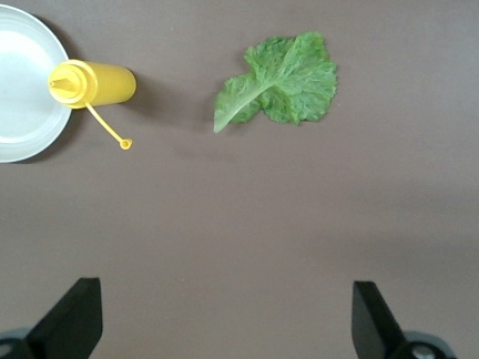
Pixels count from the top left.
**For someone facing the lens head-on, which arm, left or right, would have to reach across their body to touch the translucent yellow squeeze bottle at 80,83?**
left

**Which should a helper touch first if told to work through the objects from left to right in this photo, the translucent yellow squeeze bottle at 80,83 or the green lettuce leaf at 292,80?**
the translucent yellow squeeze bottle

